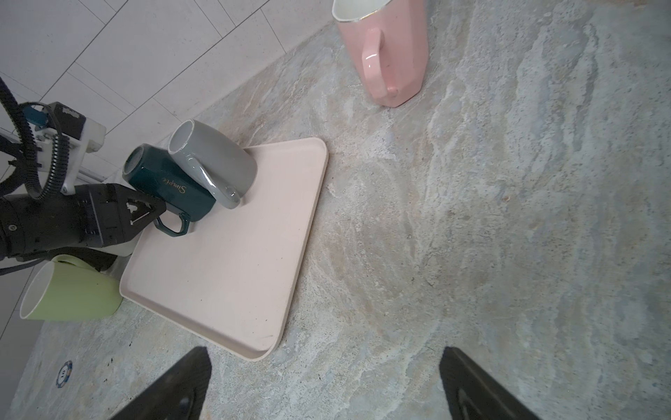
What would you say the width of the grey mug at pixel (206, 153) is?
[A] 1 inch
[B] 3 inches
B

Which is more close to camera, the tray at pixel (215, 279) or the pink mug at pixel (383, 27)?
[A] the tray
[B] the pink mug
B

